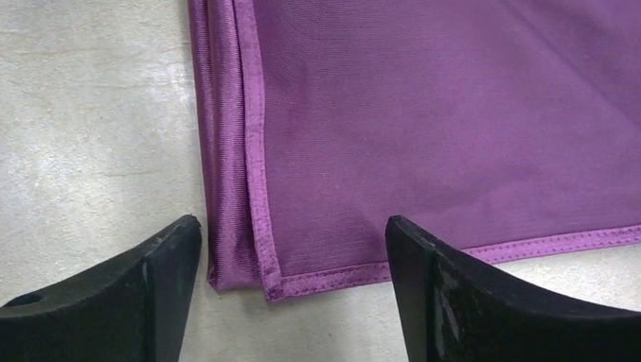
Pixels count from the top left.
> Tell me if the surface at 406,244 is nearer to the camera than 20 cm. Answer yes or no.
Yes
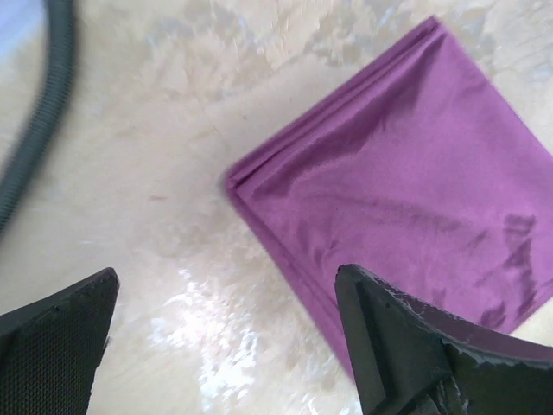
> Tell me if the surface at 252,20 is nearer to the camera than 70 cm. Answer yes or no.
Yes
